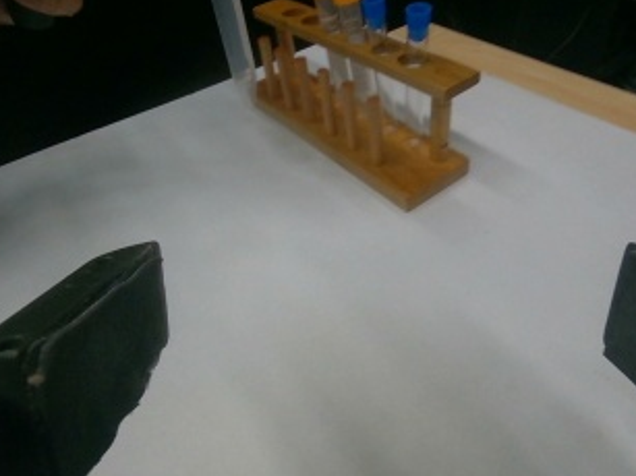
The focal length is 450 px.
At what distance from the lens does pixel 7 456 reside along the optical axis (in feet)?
0.195

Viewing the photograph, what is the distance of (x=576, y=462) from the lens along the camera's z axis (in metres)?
0.201

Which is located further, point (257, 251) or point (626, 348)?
point (257, 251)

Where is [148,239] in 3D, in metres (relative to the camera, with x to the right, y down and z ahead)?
(-0.127, 0.001, 0.343)

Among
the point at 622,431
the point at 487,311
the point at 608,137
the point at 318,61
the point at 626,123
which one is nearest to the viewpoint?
the point at 622,431

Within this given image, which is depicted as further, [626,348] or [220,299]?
[220,299]

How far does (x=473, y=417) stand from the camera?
22.1 cm

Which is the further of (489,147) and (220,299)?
(489,147)

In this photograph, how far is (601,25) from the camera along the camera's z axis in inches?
50.33

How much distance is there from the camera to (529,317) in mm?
256

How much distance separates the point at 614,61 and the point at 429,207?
58.75 inches

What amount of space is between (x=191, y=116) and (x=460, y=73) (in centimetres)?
28.3

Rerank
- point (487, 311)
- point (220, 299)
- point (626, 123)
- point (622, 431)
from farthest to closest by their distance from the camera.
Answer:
point (626, 123) > point (220, 299) > point (487, 311) > point (622, 431)

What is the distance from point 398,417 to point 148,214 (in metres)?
0.249

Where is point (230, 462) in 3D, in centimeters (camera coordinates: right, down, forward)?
(-4.2, 10.9, 22.2)

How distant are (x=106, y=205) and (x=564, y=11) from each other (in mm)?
1452

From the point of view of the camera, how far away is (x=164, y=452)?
22.9 cm

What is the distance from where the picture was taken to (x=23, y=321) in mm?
63

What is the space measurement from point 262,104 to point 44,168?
21.2cm

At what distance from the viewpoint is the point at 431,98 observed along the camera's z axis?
31.1 centimetres

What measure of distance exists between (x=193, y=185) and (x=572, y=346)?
0.989 feet

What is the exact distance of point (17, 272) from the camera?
0.334 m

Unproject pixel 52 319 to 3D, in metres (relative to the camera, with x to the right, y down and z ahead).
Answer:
(-0.036, 0.011, 0.063)
